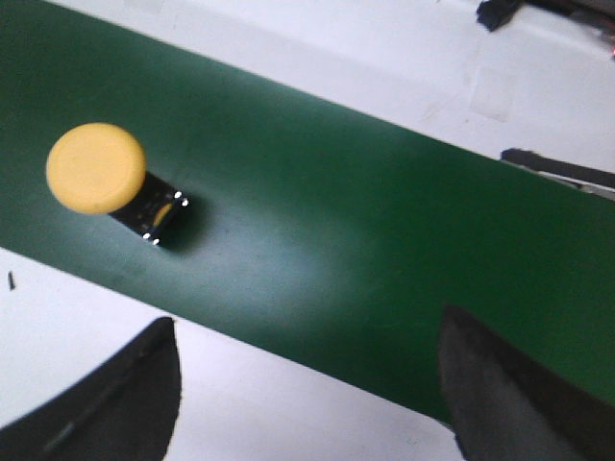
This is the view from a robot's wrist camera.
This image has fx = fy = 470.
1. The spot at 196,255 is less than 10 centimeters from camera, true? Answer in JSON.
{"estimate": false}
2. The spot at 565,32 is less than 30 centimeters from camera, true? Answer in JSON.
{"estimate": false}
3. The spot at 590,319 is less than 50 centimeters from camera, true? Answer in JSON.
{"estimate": true}
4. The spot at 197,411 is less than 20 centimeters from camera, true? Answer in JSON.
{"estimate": false}
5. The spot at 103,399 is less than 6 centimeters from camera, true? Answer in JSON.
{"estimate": false}
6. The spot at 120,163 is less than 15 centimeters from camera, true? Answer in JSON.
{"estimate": false}
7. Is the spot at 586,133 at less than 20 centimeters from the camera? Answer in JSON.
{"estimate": false}
